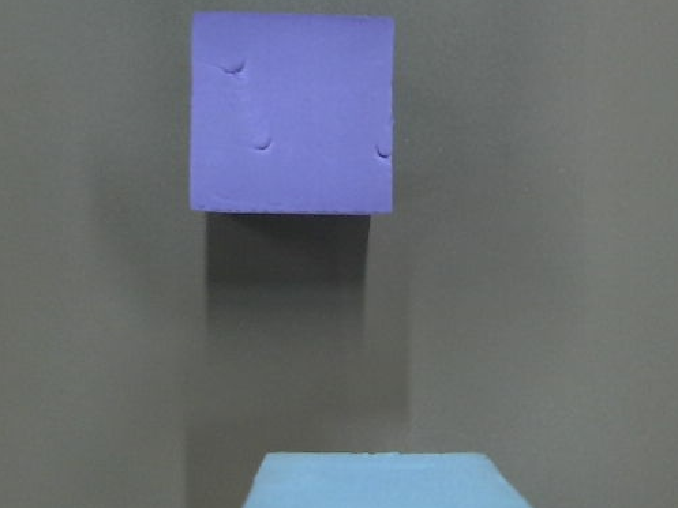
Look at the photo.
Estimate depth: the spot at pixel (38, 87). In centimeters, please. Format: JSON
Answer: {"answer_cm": 24.6}
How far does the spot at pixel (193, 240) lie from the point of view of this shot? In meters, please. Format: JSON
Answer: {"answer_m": 0.254}
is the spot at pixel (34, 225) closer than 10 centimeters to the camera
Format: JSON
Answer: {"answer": false}
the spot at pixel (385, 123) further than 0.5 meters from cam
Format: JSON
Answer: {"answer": false}
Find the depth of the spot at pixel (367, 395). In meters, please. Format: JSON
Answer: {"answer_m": 0.261}
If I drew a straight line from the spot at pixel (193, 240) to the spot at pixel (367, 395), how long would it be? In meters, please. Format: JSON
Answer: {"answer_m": 0.096}
